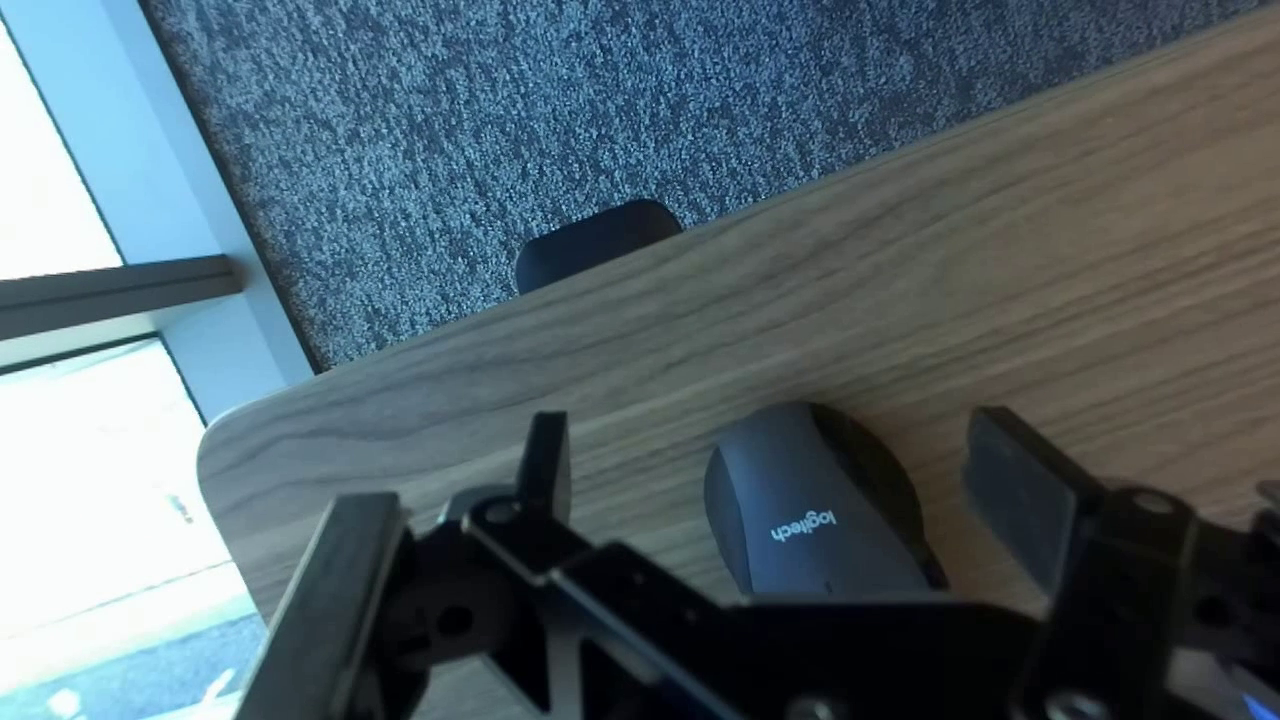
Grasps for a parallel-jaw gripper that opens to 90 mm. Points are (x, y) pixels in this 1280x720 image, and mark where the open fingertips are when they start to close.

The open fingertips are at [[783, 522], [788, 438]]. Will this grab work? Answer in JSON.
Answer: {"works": false, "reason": "too_narrow"}

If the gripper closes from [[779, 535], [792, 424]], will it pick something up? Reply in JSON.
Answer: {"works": false, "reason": "too_narrow"}

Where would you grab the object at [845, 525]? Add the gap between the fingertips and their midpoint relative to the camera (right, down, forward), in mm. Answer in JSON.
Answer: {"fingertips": [[718, 580], [878, 412]], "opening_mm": 84, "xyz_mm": [55, 49, 256]}

